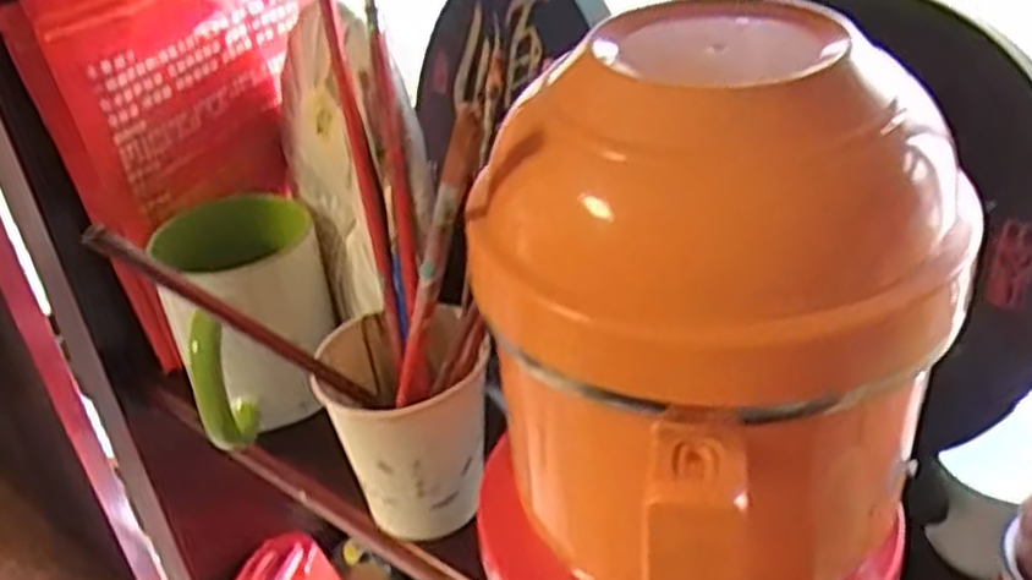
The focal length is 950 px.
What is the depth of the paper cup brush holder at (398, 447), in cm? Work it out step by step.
Opposite edges: (437, 304), (436, 539)
Real size ≈ 10.4 cm
Apparent size = √((437 − 436)² + (539 − 304)²) = 235 px
Distance from the camera = focal length × real size / apparent size = 950 × 10.4 / 235 = 42.0 cm
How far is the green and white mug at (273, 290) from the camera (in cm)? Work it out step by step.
Opposite edges: (219, 198), (285, 426)
Real size ≈ 12.6 cm
Apparent size = √((285 − 219)² + (426 − 198)²) = 237 px
Distance from the camera = focal length × real size / apparent size = 950 × 12.6 / 237 = 50.5 cm
